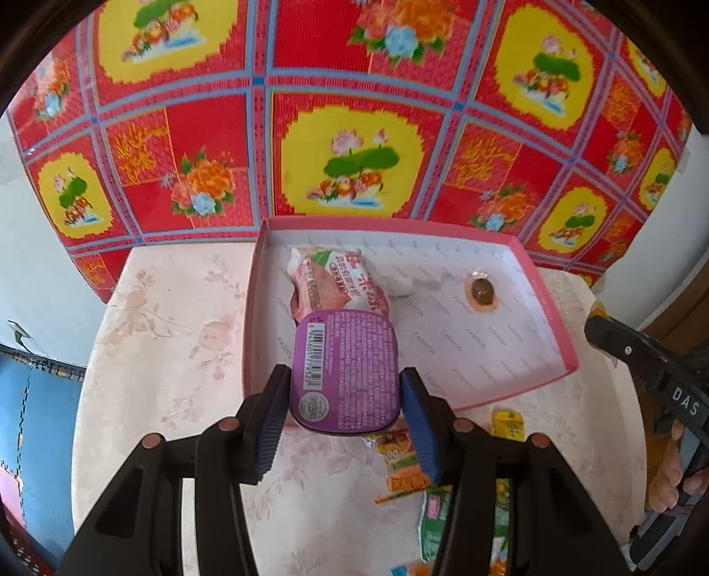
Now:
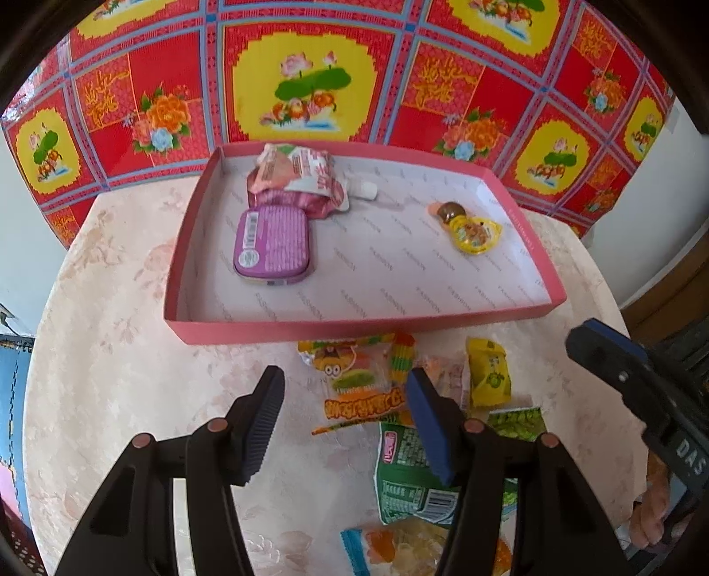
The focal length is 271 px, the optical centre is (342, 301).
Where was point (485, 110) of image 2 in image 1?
[518, 184]
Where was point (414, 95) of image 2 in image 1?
[456, 174]
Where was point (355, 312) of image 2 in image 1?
hidden
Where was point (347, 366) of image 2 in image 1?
[404, 450]
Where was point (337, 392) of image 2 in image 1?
[396, 470]
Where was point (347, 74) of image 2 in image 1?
[396, 153]
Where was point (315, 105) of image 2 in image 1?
[363, 183]
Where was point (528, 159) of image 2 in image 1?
[551, 224]
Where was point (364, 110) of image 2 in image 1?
[408, 188]
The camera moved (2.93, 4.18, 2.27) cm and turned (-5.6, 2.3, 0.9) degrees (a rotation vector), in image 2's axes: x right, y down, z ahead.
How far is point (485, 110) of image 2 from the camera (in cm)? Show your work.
In image 1: (518, 184)
Lens distortion: too large to triangulate
Estimated depth ≈ 18.3 cm
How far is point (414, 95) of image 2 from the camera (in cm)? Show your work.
In image 1: (456, 174)
Lens distortion: too large to triangulate
Estimated depth ≈ 17.6 cm
